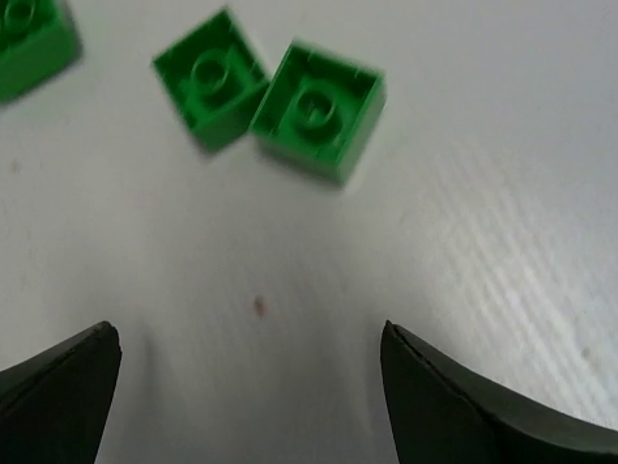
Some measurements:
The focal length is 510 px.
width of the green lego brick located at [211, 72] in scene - 0.030 meters
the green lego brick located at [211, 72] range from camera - 0.171 meters
